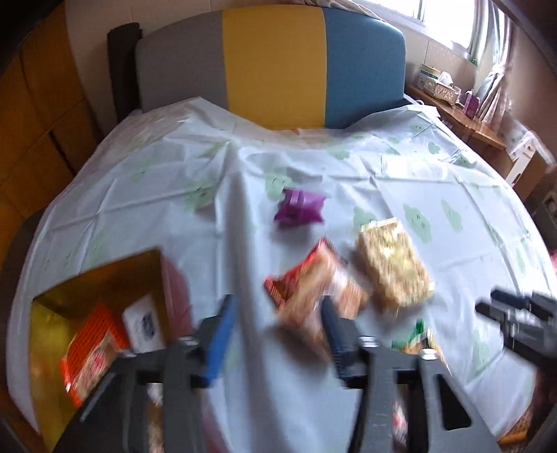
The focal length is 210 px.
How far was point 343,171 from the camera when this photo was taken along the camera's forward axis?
0.313m

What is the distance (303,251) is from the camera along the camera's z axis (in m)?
0.236

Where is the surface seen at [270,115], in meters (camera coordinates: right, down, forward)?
(-0.026, -0.492, 0.717)

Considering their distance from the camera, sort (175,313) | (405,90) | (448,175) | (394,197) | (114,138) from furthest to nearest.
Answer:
1. (405,90)
2. (114,138)
3. (448,175)
4. (394,197)
5. (175,313)

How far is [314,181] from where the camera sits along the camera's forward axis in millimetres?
295

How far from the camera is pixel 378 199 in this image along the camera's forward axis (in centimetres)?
28.5

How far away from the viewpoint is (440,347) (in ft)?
0.555

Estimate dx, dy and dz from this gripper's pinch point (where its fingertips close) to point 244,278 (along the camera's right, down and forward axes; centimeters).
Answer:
(-3.2, 0.1, 8.0)

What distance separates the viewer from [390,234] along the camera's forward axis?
8.98 inches

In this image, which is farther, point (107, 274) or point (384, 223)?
point (384, 223)

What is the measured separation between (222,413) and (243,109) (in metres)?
0.862

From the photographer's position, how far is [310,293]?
178mm

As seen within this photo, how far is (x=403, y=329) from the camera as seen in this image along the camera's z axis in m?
0.186

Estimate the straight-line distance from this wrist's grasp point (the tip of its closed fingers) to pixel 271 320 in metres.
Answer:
0.066

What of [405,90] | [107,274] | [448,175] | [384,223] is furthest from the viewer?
[405,90]

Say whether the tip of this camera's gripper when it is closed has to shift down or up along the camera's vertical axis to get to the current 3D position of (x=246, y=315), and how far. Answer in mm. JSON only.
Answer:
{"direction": "down", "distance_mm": 33}

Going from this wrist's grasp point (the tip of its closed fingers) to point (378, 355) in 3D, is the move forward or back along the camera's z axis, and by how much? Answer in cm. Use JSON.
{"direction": "back", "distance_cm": 6.4}

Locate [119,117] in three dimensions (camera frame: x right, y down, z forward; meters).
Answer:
(-0.736, -0.588, 0.665)

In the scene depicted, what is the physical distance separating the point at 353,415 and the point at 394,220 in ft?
0.742

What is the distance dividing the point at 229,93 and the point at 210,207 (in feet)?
2.089

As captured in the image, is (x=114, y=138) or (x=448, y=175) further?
(x=114, y=138)

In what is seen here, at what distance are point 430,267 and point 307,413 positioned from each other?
22.7 centimetres

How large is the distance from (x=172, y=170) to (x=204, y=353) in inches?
13.50

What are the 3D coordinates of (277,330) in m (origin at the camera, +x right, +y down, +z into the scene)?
(0.000, 0.078, 0.182)

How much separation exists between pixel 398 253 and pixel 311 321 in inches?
5.20

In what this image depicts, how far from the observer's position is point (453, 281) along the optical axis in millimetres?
215
